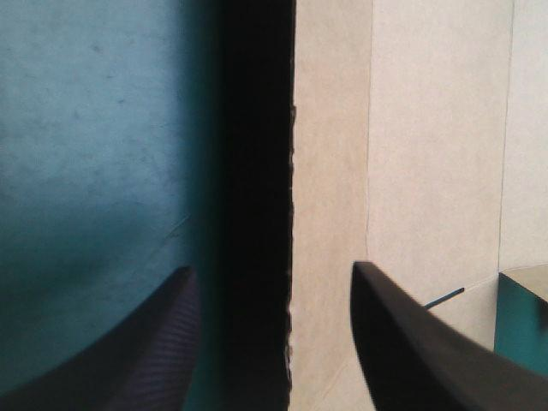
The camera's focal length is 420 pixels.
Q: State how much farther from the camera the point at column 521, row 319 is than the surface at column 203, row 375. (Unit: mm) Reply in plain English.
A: About 171 millimetres further away.
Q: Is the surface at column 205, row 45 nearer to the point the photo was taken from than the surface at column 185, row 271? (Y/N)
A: N
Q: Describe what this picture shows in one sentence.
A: Two dark, blurry gripper fingers are in front of a blue-green surface on the left and a tan, cardboard-like surface on the right, with a dark strip between them.
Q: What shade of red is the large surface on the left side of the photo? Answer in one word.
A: Blue-green
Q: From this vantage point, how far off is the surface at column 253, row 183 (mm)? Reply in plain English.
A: Roughly 197 millimetres.
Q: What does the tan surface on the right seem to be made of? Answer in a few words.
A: Brown cardboard
